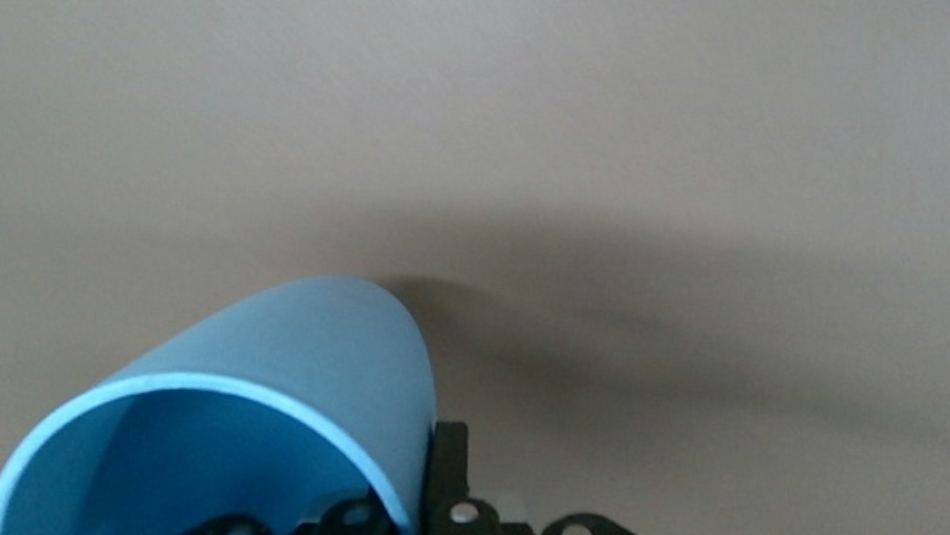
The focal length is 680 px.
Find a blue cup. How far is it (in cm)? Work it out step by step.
Pixel: (293, 400)
Endpoints: (17, 448), (426, 447)
Apparent size = √((426 - 17)² + (448 - 447)²) = 409 px
Physical size ≈ 7.5 cm
Distance from the camera = focal length · physical size / apparent size = 680 · 7.5 / 409 = 12.5 cm
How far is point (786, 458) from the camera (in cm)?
28.2
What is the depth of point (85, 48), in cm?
26.1
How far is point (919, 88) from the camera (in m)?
0.252
